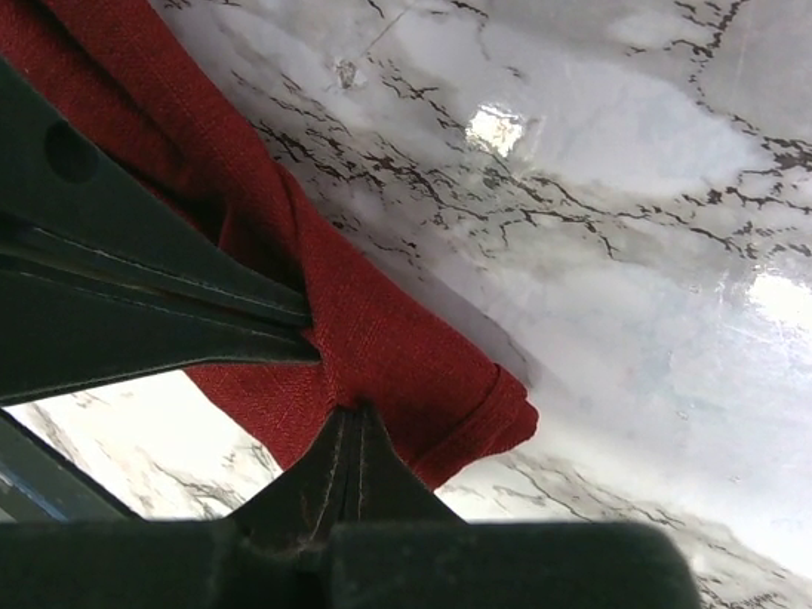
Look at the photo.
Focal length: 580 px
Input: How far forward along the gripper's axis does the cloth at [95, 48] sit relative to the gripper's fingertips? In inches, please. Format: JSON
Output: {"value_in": 2.4}
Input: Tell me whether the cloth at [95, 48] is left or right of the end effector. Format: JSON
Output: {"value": "left"}
